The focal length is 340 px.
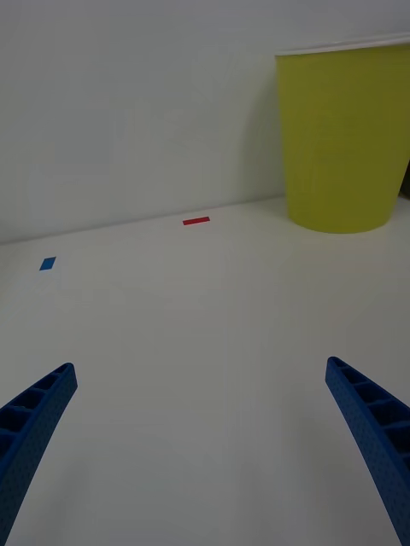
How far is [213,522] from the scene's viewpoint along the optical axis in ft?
0.644

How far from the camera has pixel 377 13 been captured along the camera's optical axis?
490mm

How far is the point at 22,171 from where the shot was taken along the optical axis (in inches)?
21.36

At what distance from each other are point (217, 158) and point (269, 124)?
0.326ft

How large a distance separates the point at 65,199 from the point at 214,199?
260 mm

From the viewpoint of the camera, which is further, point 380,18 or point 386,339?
point 380,18

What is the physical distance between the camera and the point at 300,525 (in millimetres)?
189

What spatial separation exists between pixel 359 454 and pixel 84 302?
333mm

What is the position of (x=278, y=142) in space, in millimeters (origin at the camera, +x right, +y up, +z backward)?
(125, 225, -565)

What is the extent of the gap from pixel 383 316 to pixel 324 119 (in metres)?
0.241

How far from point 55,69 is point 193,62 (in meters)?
0.196

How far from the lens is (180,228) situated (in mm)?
565

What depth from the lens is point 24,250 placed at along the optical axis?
1.896 ft

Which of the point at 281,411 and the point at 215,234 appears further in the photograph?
the point at 215,234

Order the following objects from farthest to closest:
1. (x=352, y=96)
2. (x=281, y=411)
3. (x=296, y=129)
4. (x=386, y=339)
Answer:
(x=296, y=129) > (x=352, y=96) > (x=386, y=339) > (x=281, y=411)

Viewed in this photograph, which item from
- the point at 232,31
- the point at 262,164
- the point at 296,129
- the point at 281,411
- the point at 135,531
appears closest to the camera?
the point at 135,531

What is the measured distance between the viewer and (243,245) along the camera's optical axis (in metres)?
0.487

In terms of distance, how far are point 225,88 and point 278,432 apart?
1.581 feet

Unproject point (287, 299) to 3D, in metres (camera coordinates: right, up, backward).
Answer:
(0.093, -0.027, -0.374)

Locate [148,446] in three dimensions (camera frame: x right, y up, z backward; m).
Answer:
(-0.041, -0.126, -0.245)

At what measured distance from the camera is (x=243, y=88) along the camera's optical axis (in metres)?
0.514

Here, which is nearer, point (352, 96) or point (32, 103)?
point (352, 96)

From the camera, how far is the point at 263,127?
549mm
